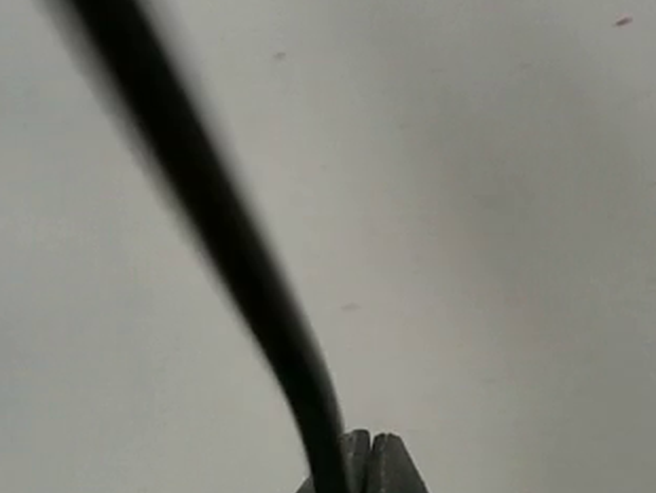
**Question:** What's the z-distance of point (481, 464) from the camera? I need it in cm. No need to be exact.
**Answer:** 35 cm.

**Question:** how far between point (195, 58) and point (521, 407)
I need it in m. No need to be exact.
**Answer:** 0.32 m.

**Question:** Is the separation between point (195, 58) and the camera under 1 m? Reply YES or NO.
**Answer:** YES.

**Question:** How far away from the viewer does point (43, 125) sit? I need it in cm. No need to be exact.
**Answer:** 55 cm.

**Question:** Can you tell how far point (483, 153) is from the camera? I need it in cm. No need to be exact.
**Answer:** 46 cm.

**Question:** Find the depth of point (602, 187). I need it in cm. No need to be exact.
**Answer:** 43 cm.

